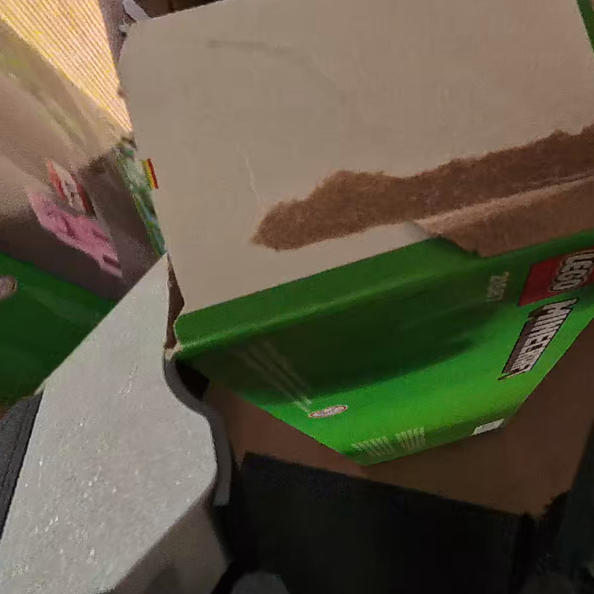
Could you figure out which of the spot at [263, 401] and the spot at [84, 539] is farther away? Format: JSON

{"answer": "spot at [263, 401]"}

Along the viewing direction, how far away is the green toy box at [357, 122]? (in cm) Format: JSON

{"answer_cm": 8.9}

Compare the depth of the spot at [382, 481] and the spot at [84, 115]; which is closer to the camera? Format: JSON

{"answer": "spot at [382, 481]"}

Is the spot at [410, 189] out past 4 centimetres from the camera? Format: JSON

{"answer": true}

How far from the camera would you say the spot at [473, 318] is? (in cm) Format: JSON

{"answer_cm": 10.0}

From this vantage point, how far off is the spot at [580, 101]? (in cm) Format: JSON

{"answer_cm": 8.1}

